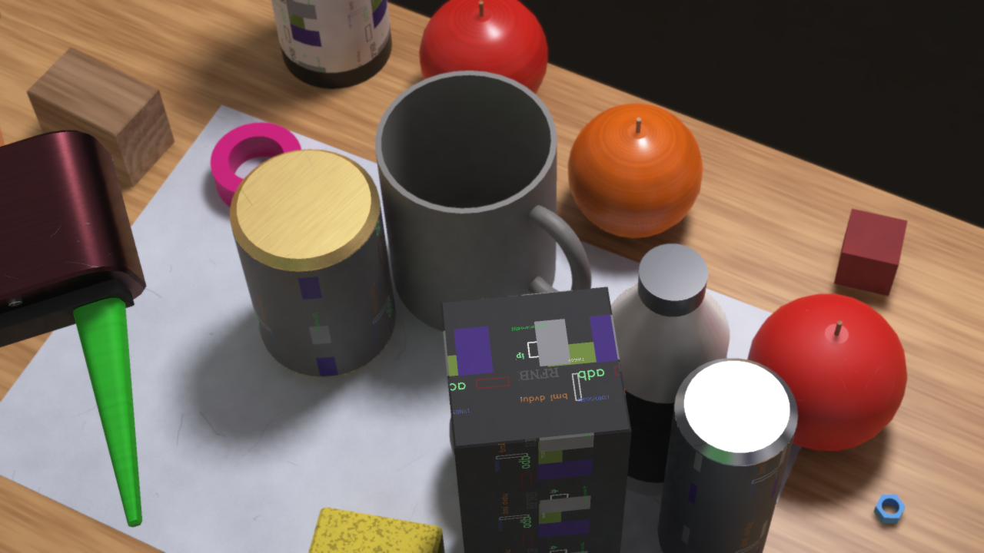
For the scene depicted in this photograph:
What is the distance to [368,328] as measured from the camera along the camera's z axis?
0.842m

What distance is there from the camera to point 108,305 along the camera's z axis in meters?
0.590

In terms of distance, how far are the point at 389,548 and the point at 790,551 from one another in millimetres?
199

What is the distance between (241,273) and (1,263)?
333 mm

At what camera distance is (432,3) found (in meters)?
1.438

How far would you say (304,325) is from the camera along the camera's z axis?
0.820 m

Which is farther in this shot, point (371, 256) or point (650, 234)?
point (650, 234)

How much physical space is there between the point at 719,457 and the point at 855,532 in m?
0.157

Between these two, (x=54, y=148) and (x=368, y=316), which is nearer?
(x=54, y=148)

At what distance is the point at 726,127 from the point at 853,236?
0.508 meters

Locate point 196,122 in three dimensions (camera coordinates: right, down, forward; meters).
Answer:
(-0.176, -0.092, 0.969)

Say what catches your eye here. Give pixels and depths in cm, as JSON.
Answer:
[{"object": "block", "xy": [870, 252], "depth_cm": 86.7}, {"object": "nut", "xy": [892, 501], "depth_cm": 81.5}]

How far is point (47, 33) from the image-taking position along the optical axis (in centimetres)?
101.3

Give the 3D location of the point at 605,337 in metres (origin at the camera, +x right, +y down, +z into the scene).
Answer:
(0.044, 0.024, 0.631)

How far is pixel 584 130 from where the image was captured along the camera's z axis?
0.887m

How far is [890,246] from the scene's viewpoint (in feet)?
2.851

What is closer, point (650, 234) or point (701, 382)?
point (701, 382)

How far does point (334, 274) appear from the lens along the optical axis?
2.583 feet
